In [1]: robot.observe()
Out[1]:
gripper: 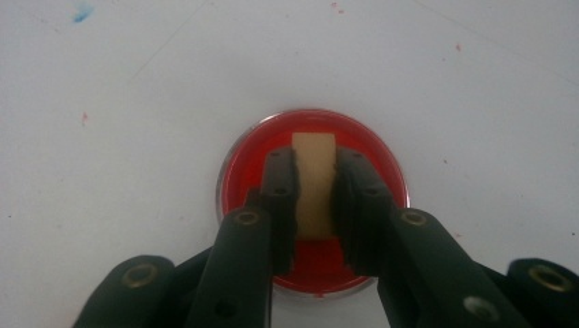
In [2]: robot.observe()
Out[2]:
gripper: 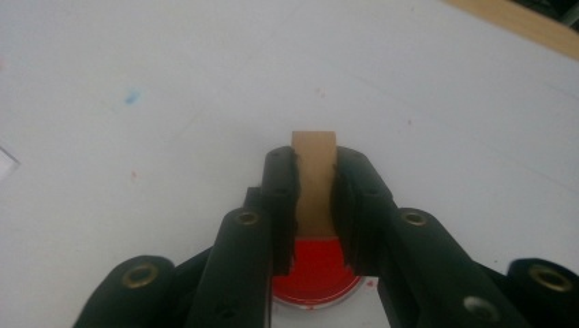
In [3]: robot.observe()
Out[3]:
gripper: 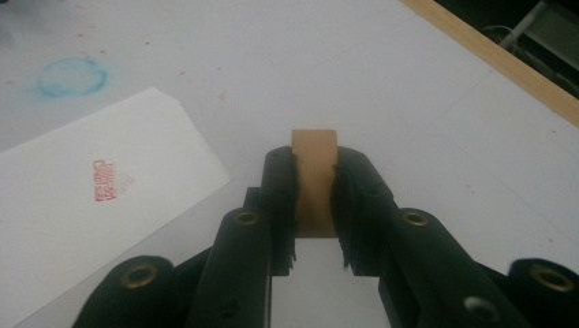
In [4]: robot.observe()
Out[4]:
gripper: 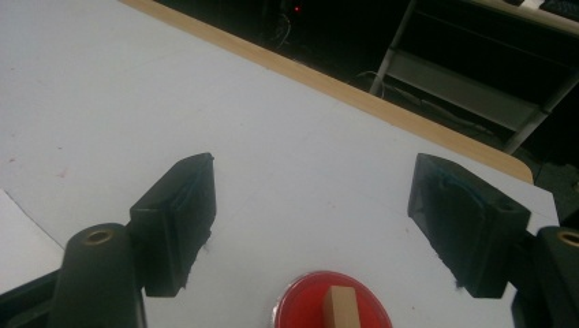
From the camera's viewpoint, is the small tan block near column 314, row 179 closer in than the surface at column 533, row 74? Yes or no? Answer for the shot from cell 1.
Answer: Yes
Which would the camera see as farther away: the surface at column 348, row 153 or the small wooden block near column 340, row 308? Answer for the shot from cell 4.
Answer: The surface at column 348, row 153
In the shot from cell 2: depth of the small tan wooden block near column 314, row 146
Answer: 10.2 centimetres
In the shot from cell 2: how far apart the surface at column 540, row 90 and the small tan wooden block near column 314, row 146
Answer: 28.7 centimetres
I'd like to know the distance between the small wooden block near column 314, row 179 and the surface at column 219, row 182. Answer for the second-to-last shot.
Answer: 13.2 centimetres
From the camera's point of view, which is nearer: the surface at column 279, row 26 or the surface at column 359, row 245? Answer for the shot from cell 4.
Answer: The surface at column 359, row 245
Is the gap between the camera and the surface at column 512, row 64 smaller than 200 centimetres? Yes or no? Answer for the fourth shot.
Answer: Yes
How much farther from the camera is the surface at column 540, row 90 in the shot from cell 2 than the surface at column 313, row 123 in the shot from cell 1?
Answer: 14.0 centimetres
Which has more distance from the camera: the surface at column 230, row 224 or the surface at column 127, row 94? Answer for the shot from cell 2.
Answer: The surface at column 127, row 94
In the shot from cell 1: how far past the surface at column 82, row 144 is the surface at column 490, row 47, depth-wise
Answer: 3.9 centimetres
